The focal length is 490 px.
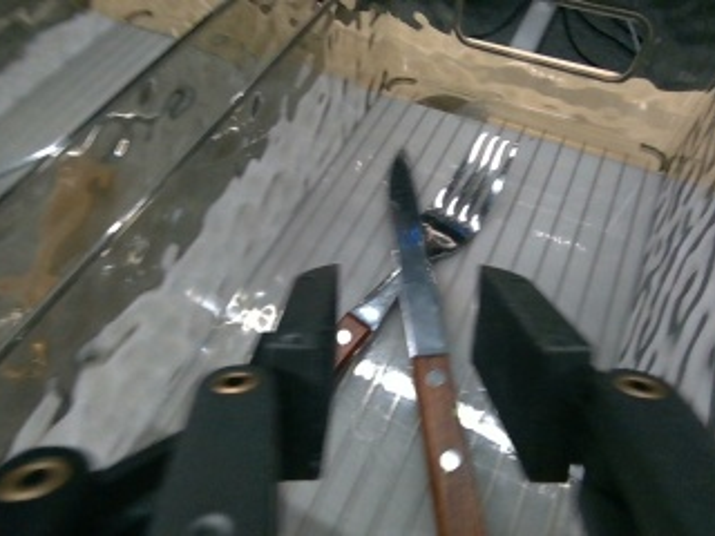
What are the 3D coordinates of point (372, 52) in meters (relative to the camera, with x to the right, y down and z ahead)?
(0.007, -0.108, 0.242)

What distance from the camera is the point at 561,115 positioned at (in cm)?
24.0

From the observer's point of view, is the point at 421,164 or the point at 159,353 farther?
the point at 421,164

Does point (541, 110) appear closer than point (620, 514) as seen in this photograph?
No

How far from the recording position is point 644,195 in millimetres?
224

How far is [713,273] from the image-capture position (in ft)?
0.421

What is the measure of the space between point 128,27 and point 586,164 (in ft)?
0.957

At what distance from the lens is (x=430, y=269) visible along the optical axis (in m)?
0.202

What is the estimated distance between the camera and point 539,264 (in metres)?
0.207

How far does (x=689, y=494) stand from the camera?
0.158 ft

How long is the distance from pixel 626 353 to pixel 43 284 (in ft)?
0.684

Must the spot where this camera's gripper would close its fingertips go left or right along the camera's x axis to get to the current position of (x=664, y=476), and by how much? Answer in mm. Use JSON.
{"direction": "right", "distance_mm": 23}

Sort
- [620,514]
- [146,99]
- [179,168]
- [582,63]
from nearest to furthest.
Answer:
1. [620,514]
2. [179,168]
3. [146,99]
4. [582,63]

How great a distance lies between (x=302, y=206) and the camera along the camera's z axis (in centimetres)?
23.0

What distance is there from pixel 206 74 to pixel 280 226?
69 millimetres

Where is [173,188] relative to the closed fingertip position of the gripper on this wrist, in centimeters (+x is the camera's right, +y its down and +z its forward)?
(-6.6, -3.1, 3.7)

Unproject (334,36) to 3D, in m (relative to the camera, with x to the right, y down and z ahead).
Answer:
(-0.010, -0.098, 0.205)

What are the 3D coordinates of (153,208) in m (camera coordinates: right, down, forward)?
(-0.061, -0.018, 0.144)

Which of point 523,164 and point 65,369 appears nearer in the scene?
point 65,369

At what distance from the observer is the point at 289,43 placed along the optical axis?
177 millimetres

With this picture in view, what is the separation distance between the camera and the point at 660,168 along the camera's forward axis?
0.232 m

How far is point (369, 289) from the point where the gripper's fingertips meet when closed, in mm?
93

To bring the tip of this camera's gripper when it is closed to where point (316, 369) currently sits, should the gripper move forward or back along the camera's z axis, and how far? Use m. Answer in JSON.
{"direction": "back", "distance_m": 0.037}

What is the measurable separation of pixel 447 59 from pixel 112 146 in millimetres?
168

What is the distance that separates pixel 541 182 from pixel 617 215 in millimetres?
37

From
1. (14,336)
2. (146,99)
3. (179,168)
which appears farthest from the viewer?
(146,99)

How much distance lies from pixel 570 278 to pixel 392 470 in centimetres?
10.8
